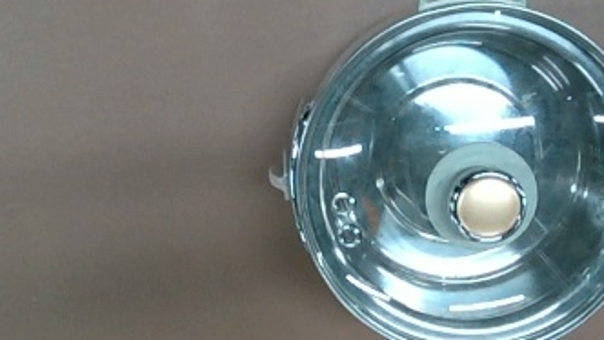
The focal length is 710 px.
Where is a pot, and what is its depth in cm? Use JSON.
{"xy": [468, 175], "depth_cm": 41.6}
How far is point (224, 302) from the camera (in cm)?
61.5
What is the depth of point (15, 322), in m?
0.617
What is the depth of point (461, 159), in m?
0.428
